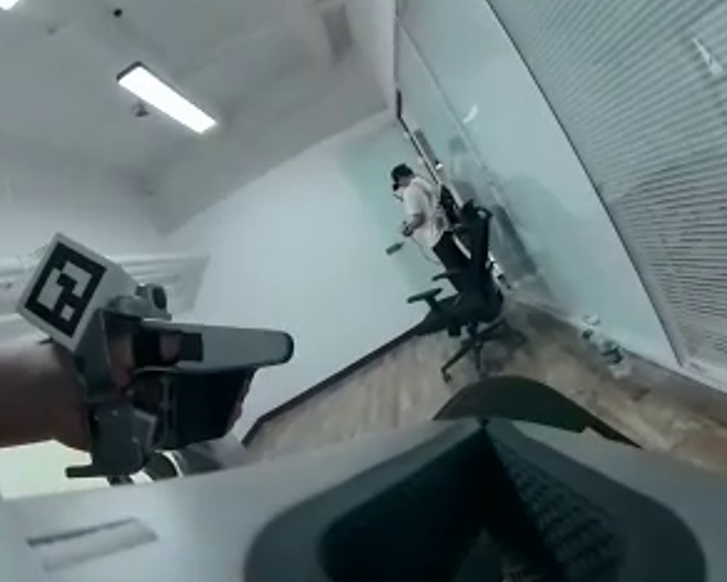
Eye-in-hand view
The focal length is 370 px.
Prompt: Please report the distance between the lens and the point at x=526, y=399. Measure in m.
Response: Approximately 0.55 m.

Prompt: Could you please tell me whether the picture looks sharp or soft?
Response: The picture looks rather soft, with fine details blurred.

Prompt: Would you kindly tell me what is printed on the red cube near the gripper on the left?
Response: The cube is actually white rather than red, and it has a black square marker pattern printed on it.

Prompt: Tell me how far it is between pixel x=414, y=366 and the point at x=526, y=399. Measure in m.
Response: About 3.17 m, straight-line.

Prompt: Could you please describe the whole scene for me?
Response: This is a tilted view of an indoor room with pale walls, a wood-look floor and a long ceiling light. A person in a light top and dark cap stands near a dark office chair beside a glass wall, with blinds on the right. In the foreground are a gripper device with a black-and-white marker cube on the left and a large pale and dark object along the bottom.

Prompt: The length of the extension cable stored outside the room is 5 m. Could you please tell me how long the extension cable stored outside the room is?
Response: It is 5 m long.

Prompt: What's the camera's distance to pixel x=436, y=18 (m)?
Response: It's roughly 1.65 m from the lens.

